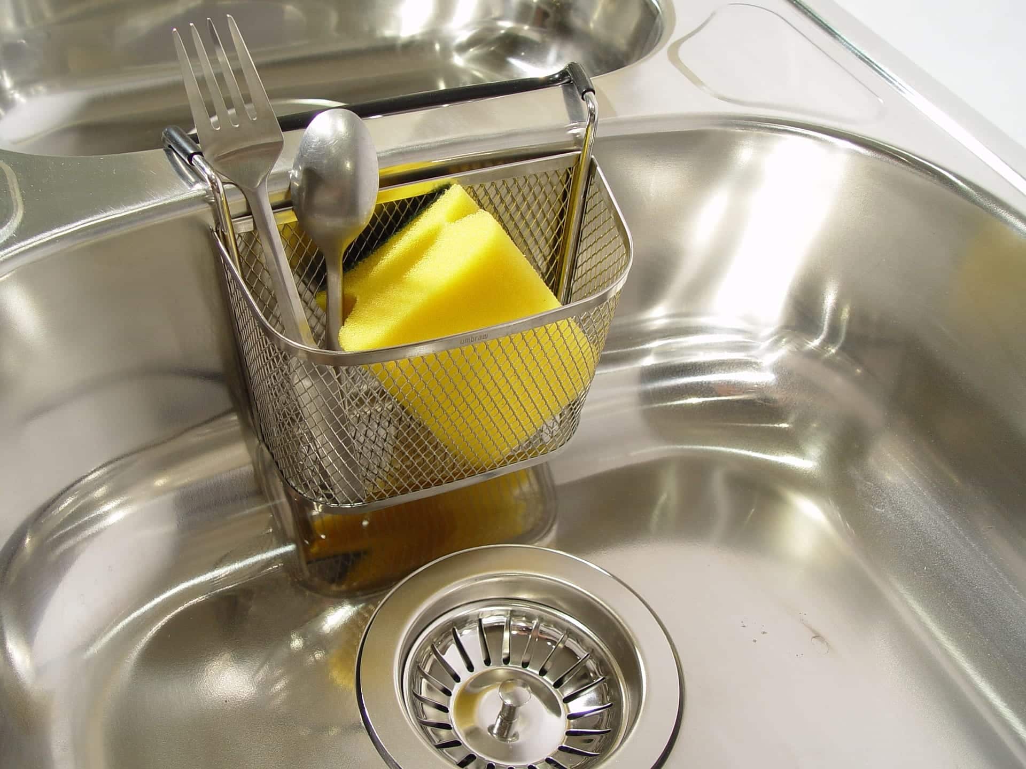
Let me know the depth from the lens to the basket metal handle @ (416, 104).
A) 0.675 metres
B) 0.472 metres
B

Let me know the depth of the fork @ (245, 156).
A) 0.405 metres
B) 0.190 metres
A

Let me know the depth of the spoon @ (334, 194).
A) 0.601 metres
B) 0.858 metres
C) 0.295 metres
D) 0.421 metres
D

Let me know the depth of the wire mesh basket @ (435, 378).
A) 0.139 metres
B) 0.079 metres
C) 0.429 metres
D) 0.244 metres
C

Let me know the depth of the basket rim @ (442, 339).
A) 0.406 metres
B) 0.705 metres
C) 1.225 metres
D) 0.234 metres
A

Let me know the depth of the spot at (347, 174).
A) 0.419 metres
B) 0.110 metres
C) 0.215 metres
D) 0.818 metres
A

